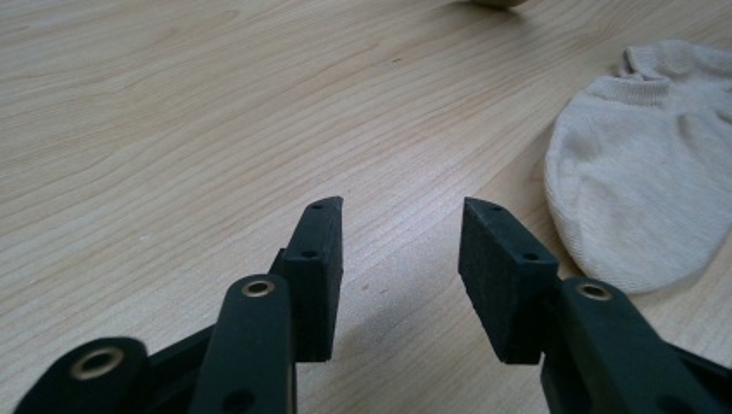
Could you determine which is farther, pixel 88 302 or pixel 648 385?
pixel 88 302

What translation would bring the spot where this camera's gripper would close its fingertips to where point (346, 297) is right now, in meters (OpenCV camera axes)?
(-0.017, 0.024, 0.019)

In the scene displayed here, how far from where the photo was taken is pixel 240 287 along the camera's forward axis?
71mm

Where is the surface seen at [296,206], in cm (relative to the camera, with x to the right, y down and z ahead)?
(-2.9, -0.1, 15.6)

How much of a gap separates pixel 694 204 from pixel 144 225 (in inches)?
8.82

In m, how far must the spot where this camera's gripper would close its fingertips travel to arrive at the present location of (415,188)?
0.053

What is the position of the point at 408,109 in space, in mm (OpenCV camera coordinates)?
(22, -51, 194)

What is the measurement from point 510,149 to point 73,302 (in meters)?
0.187

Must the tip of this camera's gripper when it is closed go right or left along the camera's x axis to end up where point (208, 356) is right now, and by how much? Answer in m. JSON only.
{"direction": "left", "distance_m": 0.032}

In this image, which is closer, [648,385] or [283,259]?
[648,385]

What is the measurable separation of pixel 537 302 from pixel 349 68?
0.180 metres

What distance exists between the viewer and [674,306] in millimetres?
131

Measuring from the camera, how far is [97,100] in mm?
196

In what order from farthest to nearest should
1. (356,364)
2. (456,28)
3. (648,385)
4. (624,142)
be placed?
(456,28) → (624,142) → (356,364) → (648,385)

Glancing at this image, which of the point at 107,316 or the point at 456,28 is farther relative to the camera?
the point at 456,28

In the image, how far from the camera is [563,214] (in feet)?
0.470

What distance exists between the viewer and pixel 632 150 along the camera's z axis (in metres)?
0.169

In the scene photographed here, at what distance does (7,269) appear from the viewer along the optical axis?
0.447ft

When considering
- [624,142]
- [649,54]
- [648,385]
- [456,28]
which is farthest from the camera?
[456,28]

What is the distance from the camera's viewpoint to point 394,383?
11.6 centimetres

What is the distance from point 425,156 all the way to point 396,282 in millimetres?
66

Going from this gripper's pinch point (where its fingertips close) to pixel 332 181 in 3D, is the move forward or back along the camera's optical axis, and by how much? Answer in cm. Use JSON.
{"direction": "forward", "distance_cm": 5.1}

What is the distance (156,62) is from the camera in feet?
0.714

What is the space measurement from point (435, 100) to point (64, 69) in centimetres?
21.1

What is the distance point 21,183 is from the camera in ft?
0.529

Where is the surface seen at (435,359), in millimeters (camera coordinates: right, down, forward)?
(22, 49, 120)

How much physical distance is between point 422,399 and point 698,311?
4.05 inches
